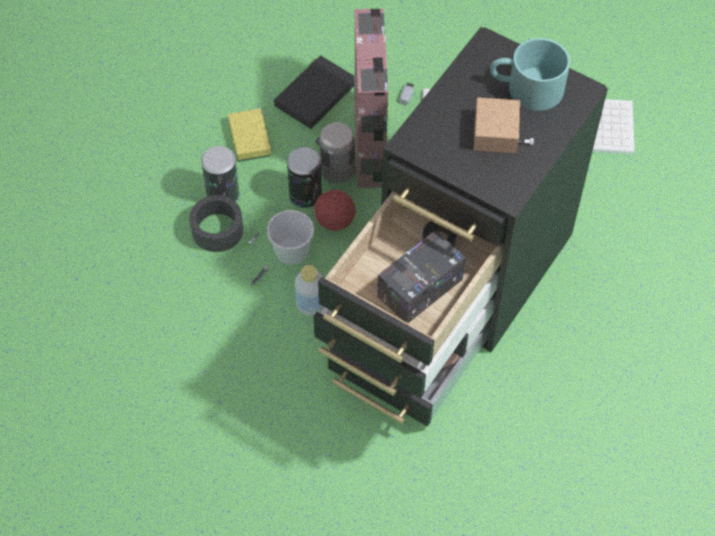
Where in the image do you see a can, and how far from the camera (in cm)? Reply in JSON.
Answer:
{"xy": [304, 176], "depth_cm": 265.5}

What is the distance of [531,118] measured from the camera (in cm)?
230.3

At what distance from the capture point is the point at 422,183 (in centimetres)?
225.8

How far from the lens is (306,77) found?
289.8cm

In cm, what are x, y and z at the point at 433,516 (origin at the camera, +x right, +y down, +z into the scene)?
(13.1, 43.2, 241.0)

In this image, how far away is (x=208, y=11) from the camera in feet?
9.920

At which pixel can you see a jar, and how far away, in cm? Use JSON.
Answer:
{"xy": [337, 153], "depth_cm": 269.4}

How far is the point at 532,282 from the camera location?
2595mm

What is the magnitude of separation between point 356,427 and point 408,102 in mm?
746

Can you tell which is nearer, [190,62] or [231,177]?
[231,177]

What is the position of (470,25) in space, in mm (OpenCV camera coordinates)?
(245, -525, 3004)

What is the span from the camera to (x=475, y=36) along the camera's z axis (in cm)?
239.6

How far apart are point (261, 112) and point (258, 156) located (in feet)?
0.328

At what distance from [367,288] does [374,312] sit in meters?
0.114

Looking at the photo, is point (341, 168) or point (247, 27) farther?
point (247, 27)

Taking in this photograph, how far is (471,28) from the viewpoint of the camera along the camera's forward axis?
3.000 meters

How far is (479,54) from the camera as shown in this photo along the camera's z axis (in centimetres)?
237.4

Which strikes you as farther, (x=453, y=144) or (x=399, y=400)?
(x=399, y=400)

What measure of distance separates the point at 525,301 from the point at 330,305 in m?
0.490
